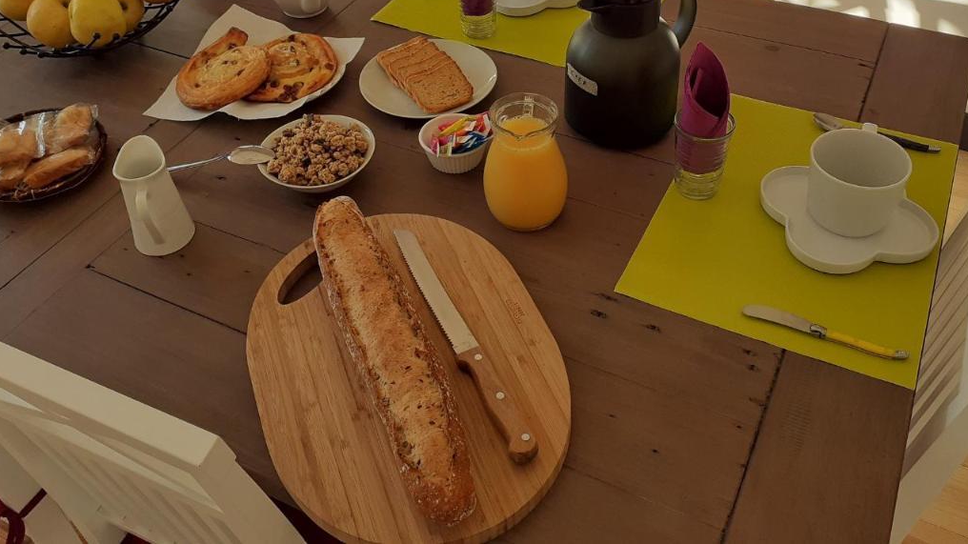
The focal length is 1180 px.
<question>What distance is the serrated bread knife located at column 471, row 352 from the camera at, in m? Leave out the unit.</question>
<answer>1.20</answer>
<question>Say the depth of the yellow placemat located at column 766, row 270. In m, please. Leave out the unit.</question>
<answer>1.31</answer>
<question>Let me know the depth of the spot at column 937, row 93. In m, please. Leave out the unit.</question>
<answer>1.57</answer>
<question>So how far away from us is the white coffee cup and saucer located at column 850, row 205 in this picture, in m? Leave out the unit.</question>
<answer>1.29</answer>
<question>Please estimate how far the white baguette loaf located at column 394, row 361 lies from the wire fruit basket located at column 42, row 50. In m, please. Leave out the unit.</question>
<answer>0.81</answer>
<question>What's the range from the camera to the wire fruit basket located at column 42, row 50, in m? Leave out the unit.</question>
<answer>1.66</answer>
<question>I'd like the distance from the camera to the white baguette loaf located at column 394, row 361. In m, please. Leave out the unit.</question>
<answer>1.15</answer>
